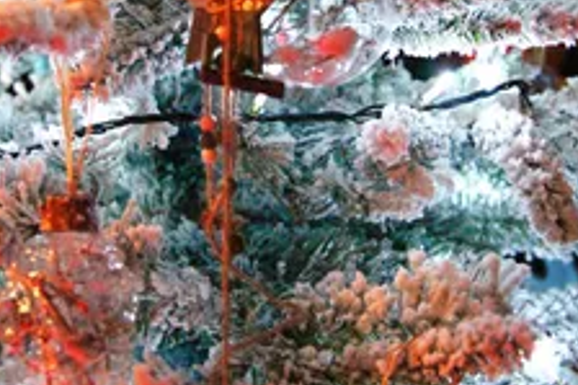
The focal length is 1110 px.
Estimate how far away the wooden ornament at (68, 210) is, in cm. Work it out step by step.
Opposite edges: (39, 212), (94, 212)
Physical size ≈ 3.2 cm
Size in the image = 94 - 39 = 55 px
Depth = focal length * physical size / size in the image = 1110 * 3.2 / 55 = 64.6 cm
